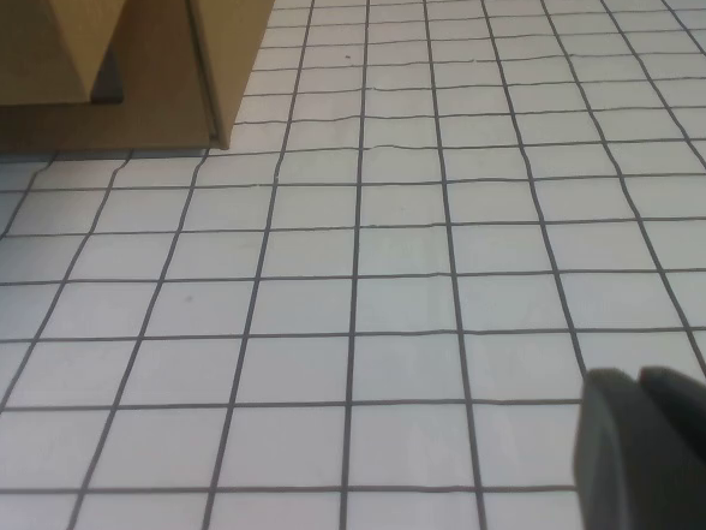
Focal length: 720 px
How far is point x=352, y=197 from me, looking through this camera?
Answer: Its depth is about 16.0 inches.
What's the camera depth reading for point x=666, y=458?
Answer: Roughly 3.2 inches.
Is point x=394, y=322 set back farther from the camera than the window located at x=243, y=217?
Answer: This photo doesn't show any window.
Give a pixel on the box, and its distance along the optical axis in inches.
Answer: x=136, y=57, 16.4 inches
